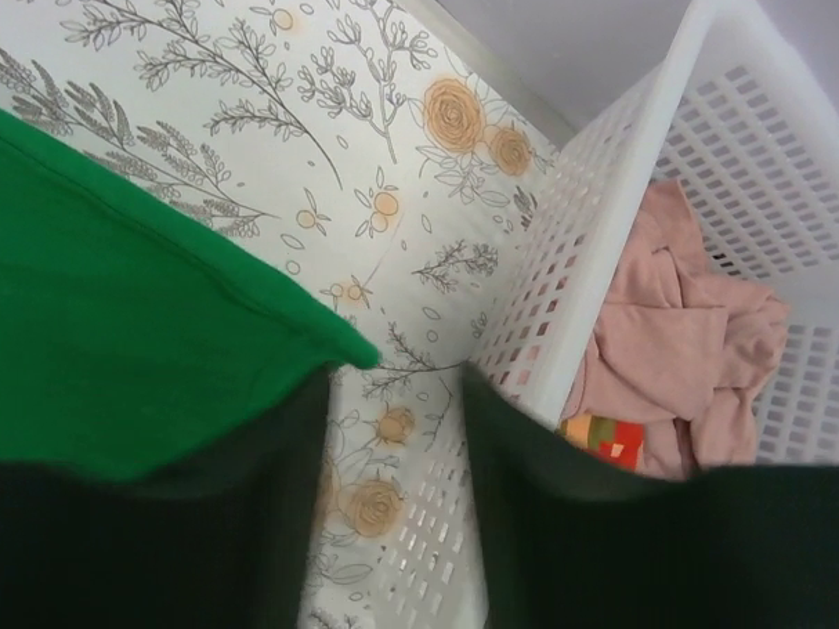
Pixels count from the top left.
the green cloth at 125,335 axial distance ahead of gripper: 3.2 cm
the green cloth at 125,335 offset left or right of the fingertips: 9.6 cm left
